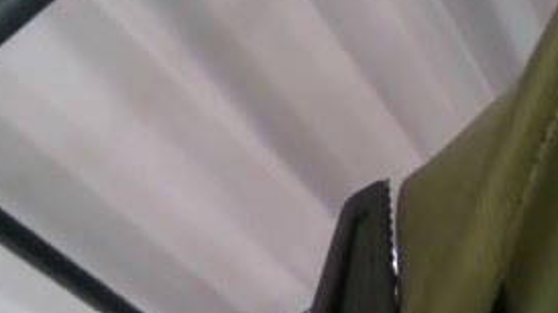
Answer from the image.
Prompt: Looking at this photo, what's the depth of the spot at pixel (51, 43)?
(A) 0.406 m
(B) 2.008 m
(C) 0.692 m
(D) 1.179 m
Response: (D)

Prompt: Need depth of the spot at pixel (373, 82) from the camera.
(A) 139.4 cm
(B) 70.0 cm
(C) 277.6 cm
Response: (A)

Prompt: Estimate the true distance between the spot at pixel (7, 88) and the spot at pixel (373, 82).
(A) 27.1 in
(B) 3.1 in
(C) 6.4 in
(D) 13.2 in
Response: (A)

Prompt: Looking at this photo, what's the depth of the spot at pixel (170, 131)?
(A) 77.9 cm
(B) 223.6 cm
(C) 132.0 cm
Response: (C)

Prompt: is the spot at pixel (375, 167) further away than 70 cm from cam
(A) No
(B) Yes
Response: (B)

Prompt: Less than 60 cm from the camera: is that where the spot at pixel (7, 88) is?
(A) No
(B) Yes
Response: (A)

